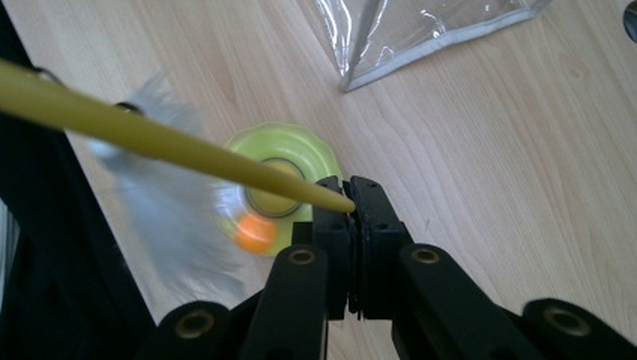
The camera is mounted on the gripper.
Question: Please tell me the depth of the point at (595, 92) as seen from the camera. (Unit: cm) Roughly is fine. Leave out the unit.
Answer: 31

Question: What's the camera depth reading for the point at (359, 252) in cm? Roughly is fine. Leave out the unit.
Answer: 8

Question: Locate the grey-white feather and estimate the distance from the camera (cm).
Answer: (161, 195), 25 centimetres

